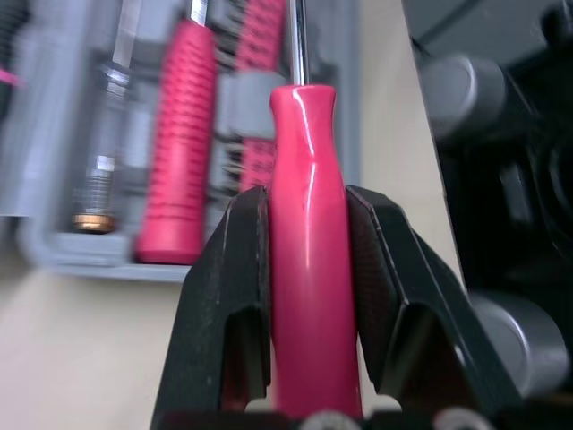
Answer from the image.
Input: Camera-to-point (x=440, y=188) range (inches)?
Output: The camera is 6.8 inches from point (x=440, y=188).
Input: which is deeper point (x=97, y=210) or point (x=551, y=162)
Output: The more distant is point (x=551, y=162).
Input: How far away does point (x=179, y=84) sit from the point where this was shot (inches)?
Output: About 5.8 inches.
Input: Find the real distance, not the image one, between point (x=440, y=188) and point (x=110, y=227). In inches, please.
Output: 5.9 inches
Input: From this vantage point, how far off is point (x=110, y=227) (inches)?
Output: It's roughly 5.2 inches from the lens.
